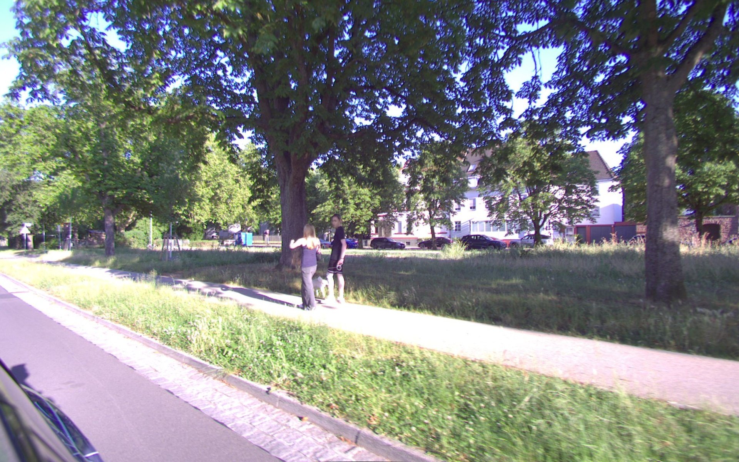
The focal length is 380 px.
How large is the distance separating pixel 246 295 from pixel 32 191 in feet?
162

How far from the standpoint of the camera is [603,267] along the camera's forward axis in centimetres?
1135

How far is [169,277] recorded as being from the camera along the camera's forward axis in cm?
1495

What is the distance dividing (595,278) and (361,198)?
103 feet

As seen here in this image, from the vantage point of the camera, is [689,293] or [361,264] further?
[361,264]

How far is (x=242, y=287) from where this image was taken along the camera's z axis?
443 inches

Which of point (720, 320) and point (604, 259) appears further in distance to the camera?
point (604, 259)

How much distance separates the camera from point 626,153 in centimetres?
2576

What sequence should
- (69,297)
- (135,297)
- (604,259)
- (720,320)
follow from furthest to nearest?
(604,259) → (69,297) → (135,297) → (720,320)

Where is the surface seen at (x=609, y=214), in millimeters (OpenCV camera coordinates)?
(28083, -1725, 43836)

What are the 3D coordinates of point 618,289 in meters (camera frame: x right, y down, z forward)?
(5.09, 1.16, 7.67)

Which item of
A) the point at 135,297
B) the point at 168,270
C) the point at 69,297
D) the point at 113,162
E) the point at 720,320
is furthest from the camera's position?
the point at 113,162

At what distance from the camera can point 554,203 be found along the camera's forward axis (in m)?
28.9

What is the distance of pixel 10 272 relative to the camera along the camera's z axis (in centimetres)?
1822

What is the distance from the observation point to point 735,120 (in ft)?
27.8

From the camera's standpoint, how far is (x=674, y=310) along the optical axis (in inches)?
227

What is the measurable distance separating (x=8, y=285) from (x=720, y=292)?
22.2 m

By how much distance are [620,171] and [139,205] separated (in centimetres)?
3520

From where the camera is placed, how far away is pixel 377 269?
44.6ft

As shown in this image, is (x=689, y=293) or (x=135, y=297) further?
(x=135, y=297)

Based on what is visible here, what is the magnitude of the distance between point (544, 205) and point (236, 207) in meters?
46.9

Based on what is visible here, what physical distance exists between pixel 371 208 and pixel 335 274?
35.0m

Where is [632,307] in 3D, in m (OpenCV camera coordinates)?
(4.27, 1.20, 6.10)
